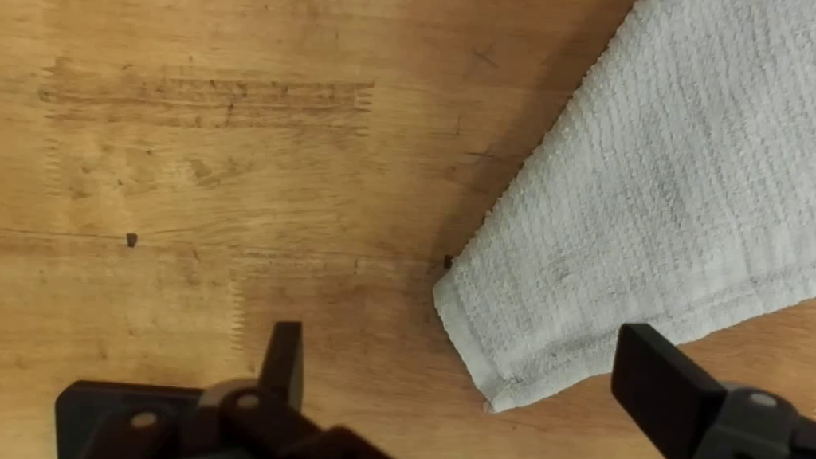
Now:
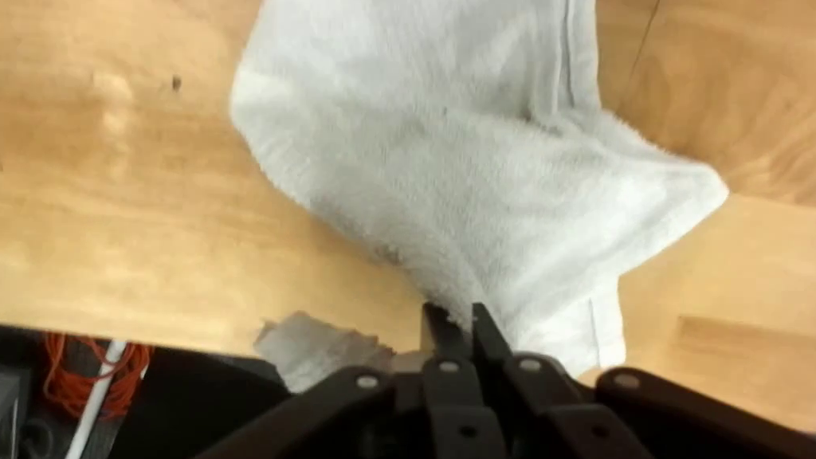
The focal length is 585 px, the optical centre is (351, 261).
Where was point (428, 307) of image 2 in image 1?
on the gripper
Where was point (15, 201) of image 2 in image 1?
hidden
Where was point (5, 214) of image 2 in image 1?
hidden
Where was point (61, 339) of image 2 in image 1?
out of view
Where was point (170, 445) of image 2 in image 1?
out of view
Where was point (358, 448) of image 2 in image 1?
on the gripper
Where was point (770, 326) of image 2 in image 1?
out of view
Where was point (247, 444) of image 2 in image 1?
on the gripper
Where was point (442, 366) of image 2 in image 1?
on the gripper
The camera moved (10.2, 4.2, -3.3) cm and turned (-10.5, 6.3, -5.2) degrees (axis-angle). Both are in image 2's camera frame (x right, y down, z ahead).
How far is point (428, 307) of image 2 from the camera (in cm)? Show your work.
Same point in image 1: it moves with the camera, so can't triangulate
Depth ≈ 16.5 cm
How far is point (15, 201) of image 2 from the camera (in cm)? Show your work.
Same point in image 1: hidden, so can't triangulate
Depth ≈ 30.5 cm
